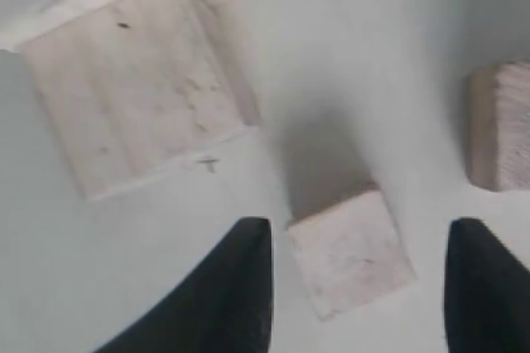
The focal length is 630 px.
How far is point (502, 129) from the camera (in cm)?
23.1
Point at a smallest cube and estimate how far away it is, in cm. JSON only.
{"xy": [352, 250], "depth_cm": 23.6}
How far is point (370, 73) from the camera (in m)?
0.281
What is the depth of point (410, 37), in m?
0.283
